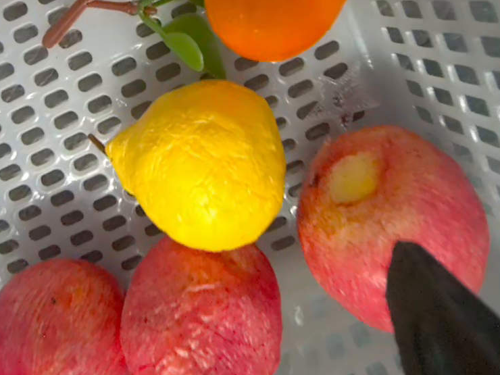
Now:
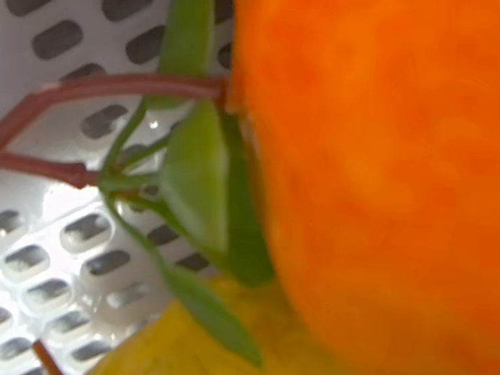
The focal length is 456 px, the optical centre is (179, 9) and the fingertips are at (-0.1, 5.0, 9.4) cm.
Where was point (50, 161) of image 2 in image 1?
[115, 2]
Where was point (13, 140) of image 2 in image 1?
out of view
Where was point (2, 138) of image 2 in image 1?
out of view
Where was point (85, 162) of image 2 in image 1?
[131, 1]
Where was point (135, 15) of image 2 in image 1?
out of view
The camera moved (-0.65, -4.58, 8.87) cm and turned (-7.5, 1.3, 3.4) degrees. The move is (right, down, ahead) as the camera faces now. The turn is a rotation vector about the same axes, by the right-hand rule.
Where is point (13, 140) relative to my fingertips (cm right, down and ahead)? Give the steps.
Same point in image 1: out of view, so can't triangulate
Depth ≈ 8.4 cm
Right of the camera = (x − centre x) × depth / focal length = (13 − 179) × 8.4 / 456 = -3.1 cm
Down from the camera = (y − centre y) × depth / focal length = (140 − 9) × 8.4 / 456 = 2.4 cm
Offset = (right, down, depth) − fingertips = (-3.1, 2.4, 8.4) − (-0.1, 5.0, 9.4) = (-3.0, -2.6, -1.0) cm
Would the fingertips close on that exact spot? no
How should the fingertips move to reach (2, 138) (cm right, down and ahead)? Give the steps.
Same point in image 1: out of view, so can't triangulate
Depth ≈ 8.4 cm
Right of the camera ≈ -3.3 cm
Down from the camera ≈ 2.2 cm
Offset = (right, down, depth) − fingertips = (-3.3, 2.2, 8.4) − (-0.1, 5.0, 9.4) = (-3.2, -2.8, -1.0) cm
Would the fingertips close on that exact spot? no
